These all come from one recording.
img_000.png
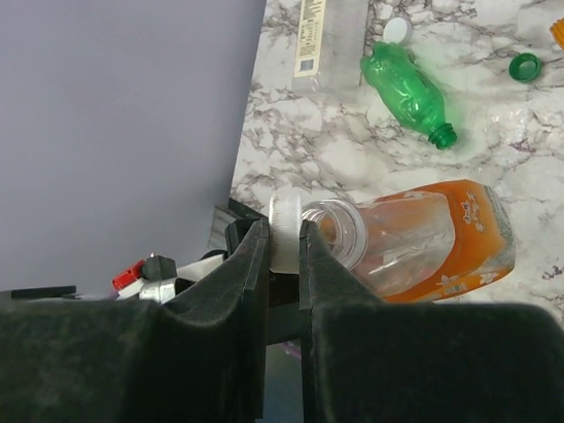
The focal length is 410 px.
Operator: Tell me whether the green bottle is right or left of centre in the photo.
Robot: right
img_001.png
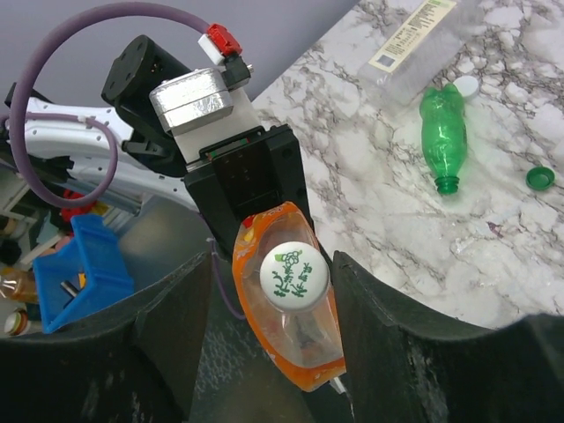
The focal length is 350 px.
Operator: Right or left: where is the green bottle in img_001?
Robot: right
